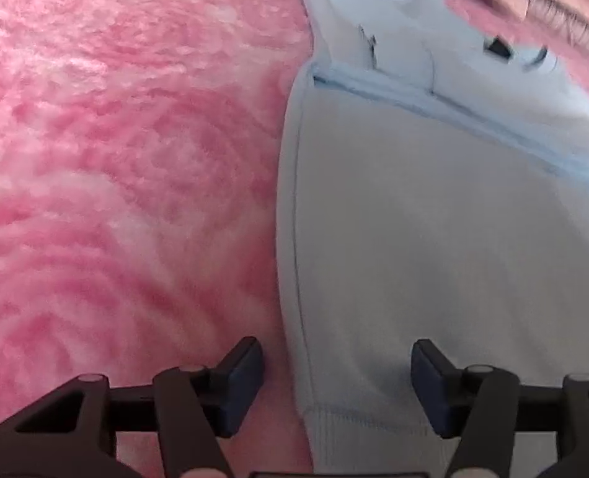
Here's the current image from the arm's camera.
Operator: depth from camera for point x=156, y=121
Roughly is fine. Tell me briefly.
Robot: 22 centimeters or so.
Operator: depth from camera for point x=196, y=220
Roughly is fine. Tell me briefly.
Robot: 19 centimeters or so.
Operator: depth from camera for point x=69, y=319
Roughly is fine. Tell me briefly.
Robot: 14 centimeters or so.
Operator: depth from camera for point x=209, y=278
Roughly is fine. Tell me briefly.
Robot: 17 centimeters or so.
